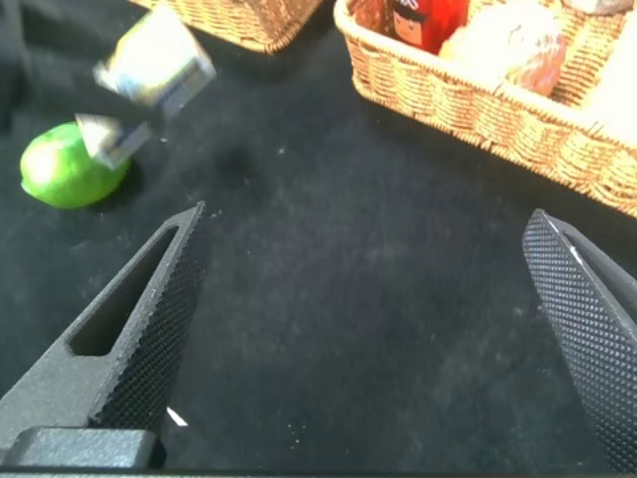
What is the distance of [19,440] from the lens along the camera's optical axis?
0.214 ft

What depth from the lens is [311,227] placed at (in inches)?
12.48

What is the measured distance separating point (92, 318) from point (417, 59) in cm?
24.1

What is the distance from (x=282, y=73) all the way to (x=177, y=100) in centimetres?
12.6

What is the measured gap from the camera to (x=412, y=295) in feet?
0.910

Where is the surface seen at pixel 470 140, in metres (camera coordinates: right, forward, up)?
(0.108, 0.303, 0.070)

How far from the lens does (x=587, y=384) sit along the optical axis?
0.083 meters

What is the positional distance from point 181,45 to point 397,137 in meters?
0.161

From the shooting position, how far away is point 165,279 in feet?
0.318

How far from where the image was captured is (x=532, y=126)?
25.0cm

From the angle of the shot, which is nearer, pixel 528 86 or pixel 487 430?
pixel 487 430

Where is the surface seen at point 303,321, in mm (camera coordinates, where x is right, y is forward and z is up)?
(-10, 291, -56)

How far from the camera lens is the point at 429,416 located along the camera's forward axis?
0.811 feet

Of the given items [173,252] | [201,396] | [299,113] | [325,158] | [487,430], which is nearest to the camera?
[173,252]

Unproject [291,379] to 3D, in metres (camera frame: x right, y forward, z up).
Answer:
(-0.017, 0.279, -0.090)

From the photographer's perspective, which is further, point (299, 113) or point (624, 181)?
point (299, 113)

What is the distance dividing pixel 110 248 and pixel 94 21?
0.293 meters

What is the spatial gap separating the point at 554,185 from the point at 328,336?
17.9 centimetres

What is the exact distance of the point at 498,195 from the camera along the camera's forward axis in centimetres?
28.6

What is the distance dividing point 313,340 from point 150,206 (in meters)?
0.186

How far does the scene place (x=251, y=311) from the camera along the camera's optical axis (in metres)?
0.305

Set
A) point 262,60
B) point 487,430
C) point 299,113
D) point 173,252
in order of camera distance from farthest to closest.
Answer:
1. point 262,60
2. point 299,113
3. point 487,430
4. point 173,252

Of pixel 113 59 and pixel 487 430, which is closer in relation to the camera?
pixel 487 430
